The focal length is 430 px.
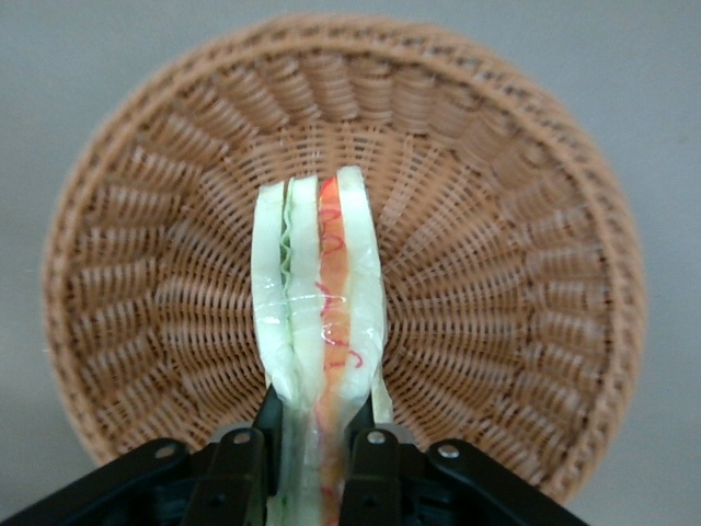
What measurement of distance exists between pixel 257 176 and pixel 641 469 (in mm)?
305

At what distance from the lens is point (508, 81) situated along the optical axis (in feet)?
0.585

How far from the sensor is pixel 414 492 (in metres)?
0.106

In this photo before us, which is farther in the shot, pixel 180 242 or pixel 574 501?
pixel 574 501

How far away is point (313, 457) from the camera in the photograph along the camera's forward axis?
138 mm

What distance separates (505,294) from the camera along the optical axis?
0.241m

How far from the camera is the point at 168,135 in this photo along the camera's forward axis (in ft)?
0.663

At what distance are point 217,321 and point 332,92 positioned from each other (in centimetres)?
14.2

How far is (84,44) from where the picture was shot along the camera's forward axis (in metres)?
0.237

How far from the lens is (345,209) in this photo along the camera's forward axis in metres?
0.166

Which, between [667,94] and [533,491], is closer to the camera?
[533,491]

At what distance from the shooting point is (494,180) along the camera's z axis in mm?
223

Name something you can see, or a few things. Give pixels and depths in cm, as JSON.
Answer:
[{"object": "sandwich", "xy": [321, 295], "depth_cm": 15.4}]

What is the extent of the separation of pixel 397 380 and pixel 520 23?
21.1 cm

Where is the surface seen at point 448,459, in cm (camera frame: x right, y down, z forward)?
(2.4, 4.8, 10.6)

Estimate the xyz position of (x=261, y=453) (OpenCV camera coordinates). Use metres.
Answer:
(-0.025, 0.050, 0.114)

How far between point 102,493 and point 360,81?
0.181m

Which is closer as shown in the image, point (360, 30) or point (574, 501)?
point (360, 30)
